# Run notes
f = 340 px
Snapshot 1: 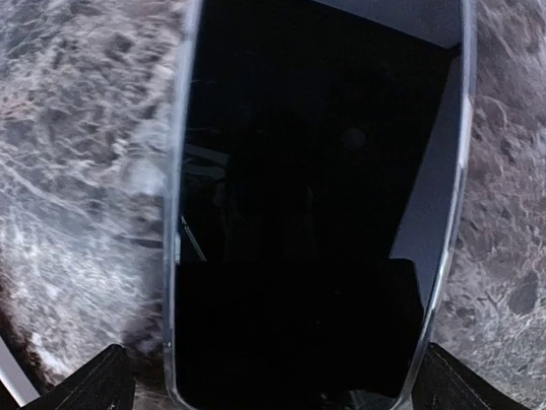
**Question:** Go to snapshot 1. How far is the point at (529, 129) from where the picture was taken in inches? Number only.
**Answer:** 3.4

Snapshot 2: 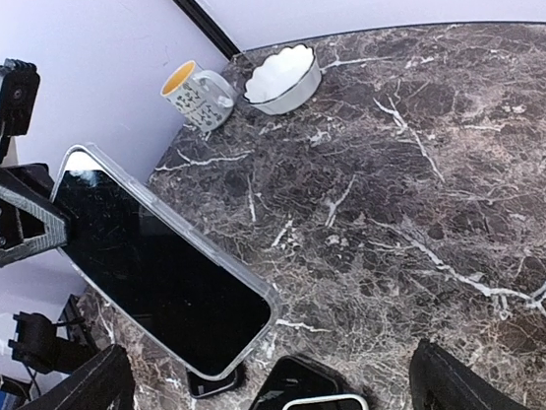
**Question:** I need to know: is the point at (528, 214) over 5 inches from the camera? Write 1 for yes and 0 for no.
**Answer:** 1

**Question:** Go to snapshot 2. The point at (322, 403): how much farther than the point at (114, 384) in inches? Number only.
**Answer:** 6.5

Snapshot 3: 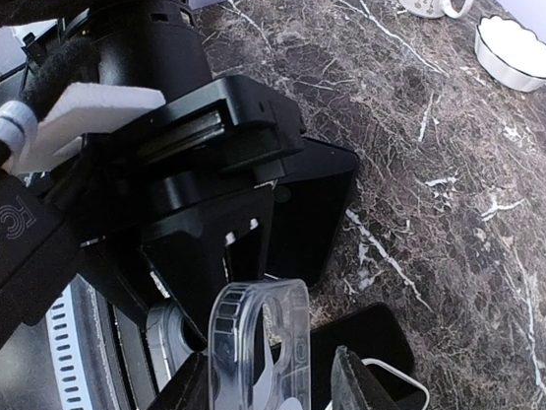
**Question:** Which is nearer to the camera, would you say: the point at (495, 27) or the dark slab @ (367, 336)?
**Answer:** dark slab @ (367, 336)

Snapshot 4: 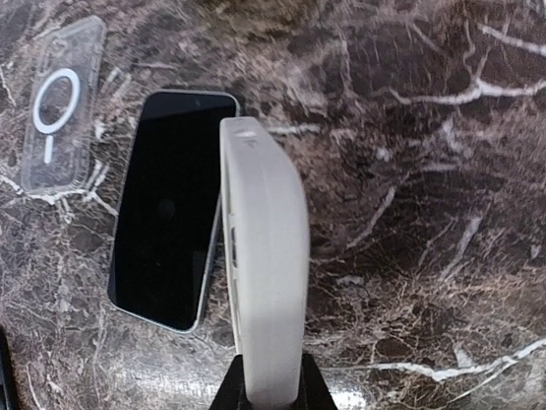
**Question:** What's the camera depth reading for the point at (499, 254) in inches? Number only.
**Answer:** 6.4

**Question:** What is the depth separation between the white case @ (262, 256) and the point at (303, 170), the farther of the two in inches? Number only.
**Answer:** 5.4

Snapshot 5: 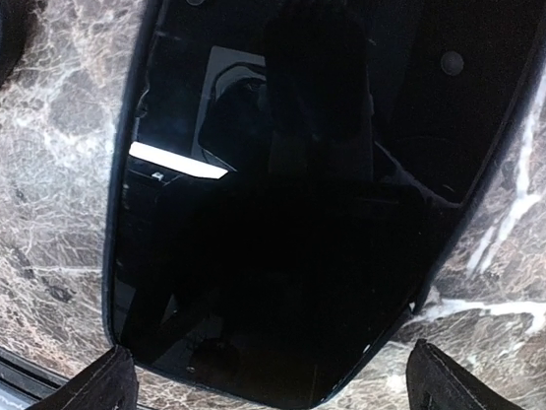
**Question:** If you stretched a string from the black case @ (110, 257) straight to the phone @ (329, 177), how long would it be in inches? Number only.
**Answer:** 2.6

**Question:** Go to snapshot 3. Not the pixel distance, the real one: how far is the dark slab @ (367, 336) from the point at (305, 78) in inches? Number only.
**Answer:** 11.9

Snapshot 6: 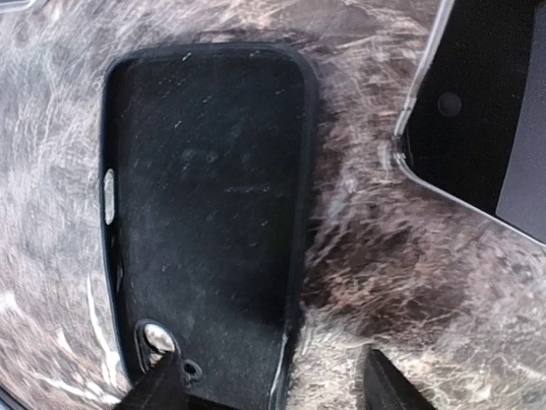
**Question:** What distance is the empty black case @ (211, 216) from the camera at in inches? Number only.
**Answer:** 4.3

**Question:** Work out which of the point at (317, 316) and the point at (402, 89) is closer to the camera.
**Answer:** point at (402, 89)

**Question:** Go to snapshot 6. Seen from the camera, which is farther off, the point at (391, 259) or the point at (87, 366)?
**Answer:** point at (87, 366)

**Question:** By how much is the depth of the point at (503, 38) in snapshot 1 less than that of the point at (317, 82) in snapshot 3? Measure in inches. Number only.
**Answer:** 12.2

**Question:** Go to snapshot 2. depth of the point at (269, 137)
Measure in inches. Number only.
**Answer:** 20.3

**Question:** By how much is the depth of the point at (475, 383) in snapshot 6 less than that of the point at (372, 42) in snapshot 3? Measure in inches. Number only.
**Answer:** 12.6

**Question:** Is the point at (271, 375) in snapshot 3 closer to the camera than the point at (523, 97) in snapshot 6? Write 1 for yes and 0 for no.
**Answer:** 0

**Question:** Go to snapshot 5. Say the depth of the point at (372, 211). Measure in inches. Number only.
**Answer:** 3.2

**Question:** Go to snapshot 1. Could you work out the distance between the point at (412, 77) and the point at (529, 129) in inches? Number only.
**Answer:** 1.9

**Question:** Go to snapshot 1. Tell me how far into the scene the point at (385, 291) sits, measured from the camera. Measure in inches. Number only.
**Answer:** 3.5

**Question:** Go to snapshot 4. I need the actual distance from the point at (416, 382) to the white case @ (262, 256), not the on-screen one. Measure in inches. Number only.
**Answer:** 6.7

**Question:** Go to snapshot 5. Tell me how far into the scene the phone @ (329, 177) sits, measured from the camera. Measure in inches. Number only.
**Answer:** 3.0

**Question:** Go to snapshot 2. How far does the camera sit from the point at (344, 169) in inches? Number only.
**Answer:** 15.6

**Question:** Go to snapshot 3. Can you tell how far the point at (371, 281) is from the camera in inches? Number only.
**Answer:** 11.5

